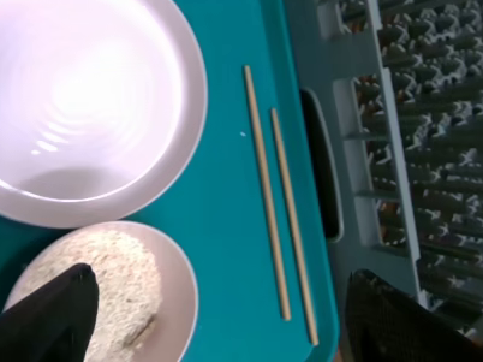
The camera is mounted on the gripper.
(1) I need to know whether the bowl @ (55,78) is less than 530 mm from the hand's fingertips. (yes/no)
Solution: Yes
